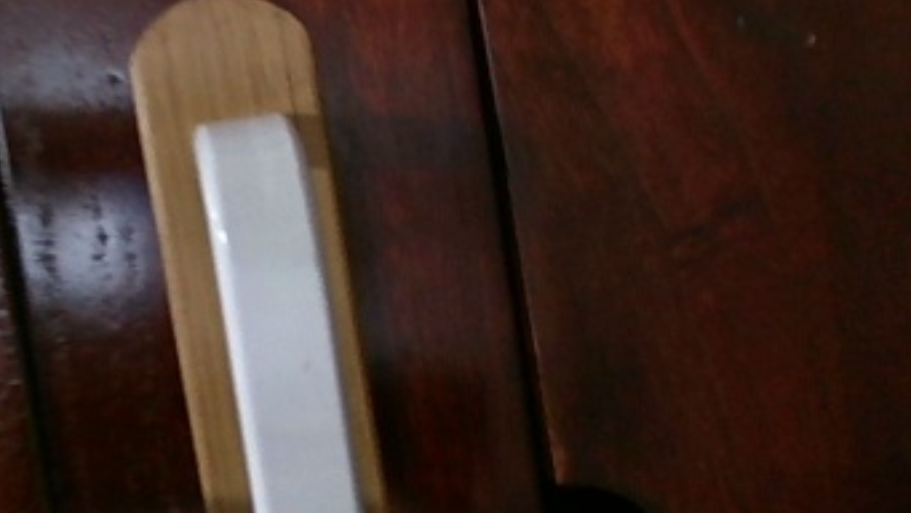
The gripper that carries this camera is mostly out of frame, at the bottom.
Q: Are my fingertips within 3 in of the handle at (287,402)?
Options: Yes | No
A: Yes
